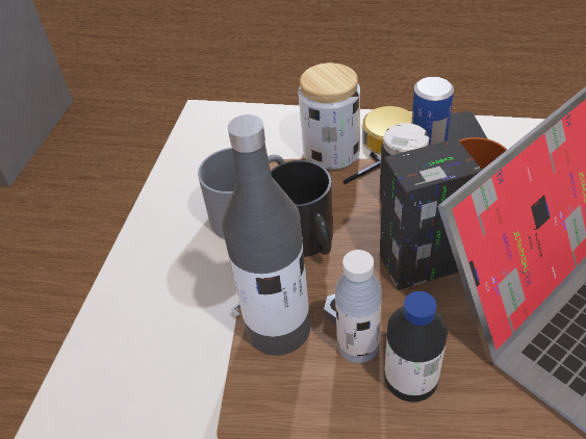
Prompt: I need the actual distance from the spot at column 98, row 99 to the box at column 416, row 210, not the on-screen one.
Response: 191.7 centimetres

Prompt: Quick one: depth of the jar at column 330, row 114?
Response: 82.5 centimetres

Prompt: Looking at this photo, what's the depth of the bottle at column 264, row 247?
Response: 56.3 centimetres

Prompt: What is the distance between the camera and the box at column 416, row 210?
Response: 64.9 centimetres

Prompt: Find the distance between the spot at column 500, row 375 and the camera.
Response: 65.9 centimetres

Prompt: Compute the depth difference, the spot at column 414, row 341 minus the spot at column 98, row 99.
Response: -172.7 centimetres

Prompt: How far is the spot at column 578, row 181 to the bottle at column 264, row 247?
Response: 39.4 centimetres

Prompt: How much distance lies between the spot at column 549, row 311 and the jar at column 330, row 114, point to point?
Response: 37.3 centimetres

